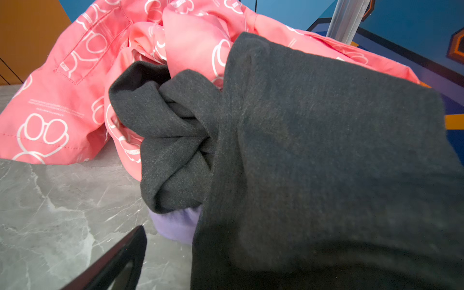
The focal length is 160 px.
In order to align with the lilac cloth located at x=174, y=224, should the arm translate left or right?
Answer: Left.
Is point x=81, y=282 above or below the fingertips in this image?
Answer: Below.
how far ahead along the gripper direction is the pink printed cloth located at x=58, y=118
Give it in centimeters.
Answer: Approximately 10.3 centimeters.
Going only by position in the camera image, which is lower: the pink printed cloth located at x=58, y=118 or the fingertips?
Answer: The fingertips.
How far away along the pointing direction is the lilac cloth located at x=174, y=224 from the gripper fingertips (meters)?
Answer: Approximately 0.039 meters.
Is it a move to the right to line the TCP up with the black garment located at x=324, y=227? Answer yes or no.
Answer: Yes.
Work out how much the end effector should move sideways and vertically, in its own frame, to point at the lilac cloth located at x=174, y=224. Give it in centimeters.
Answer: Left 4.6 centimeters, down 4.2 centimeters.
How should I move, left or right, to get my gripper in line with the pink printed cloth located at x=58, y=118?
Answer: Left.
